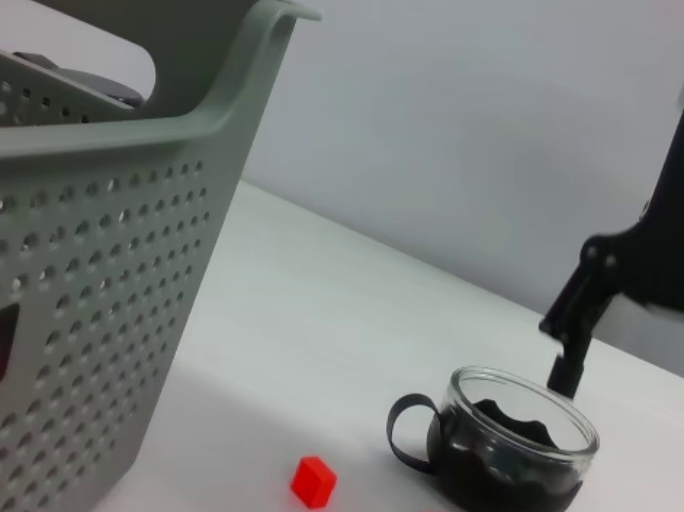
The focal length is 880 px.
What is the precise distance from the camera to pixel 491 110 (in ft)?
2.63

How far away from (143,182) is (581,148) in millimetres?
622

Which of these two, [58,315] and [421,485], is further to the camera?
[421,485]

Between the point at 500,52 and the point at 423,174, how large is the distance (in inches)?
5.05

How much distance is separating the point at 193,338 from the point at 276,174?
15.12 inches

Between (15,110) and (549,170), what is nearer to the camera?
(15,110)

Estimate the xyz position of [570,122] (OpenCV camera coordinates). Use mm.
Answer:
(201, -118, 790)

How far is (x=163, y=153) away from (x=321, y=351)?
315mm

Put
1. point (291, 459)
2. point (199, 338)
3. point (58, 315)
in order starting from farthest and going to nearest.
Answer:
point (199, 338)
point (291, 459)
point (58, 315)

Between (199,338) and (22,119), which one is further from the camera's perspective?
(199,338)

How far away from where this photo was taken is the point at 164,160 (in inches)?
9.50

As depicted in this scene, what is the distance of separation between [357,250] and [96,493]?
486 mm

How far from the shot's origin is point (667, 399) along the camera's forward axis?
2.229ft

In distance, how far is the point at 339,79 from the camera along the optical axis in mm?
824

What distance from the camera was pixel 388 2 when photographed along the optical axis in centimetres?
79.9

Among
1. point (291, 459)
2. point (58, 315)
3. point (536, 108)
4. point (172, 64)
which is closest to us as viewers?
point (58, 315)

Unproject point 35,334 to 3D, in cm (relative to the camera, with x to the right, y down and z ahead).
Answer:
(-7.4, 1.9, 21.3)

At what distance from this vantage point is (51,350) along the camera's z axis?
22.4 cm

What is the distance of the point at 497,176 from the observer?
32.01 inches

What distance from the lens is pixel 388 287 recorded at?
0.70 m

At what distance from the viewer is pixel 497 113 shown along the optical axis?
80.1 centimetres

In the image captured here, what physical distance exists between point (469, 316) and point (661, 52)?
0.28 m

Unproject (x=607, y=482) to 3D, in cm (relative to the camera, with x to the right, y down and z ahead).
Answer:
(14.8, 12.6, 50.8)
